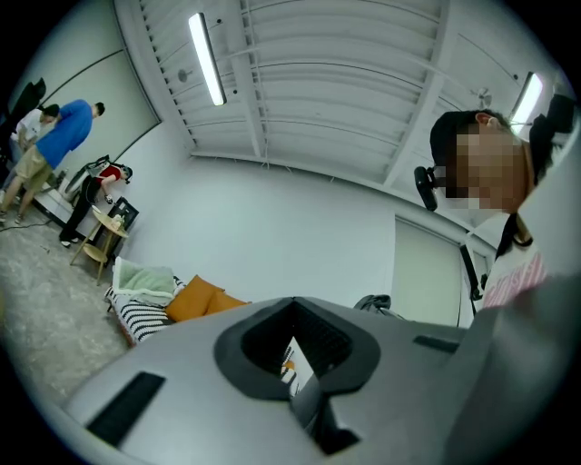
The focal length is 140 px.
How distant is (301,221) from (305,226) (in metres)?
0.078

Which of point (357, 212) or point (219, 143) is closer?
point (357, 212)

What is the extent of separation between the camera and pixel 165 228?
1.569 metres

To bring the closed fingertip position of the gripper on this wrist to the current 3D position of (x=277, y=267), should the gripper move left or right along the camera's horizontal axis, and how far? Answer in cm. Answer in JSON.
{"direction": "left", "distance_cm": 13.3}

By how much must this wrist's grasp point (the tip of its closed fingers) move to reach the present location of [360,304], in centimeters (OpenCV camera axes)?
(15.9, 12.1, 17.3)

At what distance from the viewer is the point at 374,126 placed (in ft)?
3.518

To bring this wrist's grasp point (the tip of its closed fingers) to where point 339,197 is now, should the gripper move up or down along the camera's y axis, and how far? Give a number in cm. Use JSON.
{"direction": "up", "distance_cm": 46.2}

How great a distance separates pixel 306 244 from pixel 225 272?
2.834ft

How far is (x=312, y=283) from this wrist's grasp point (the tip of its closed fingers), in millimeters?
1173

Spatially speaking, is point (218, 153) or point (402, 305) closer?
point (402, 305)

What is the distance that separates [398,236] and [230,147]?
2.766 m

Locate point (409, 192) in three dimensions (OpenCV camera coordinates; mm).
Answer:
(1473, -472, 1355)

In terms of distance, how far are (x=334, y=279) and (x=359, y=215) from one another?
0.772 m

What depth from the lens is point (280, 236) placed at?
4.655 feet

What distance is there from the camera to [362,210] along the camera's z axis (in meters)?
1.492

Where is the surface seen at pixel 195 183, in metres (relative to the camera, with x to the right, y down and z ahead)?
(-1.531, -0.780, 1.905)

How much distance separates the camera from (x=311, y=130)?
137.0 cm

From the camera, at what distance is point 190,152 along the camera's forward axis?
6.757 feet

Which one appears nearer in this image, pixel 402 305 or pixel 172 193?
pixel 402 305

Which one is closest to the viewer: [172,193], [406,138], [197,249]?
[406,138]

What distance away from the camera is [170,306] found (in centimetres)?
92.4

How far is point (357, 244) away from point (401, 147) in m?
1.103

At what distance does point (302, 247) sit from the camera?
4.423 ft

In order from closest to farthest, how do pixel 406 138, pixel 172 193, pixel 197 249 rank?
pixel 406 138
pixel 197 249
pixel 172 193

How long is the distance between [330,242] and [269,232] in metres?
0.648

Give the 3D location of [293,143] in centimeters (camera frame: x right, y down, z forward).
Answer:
(4.1, -113.0, 158.8)

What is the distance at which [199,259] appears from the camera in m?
1.360
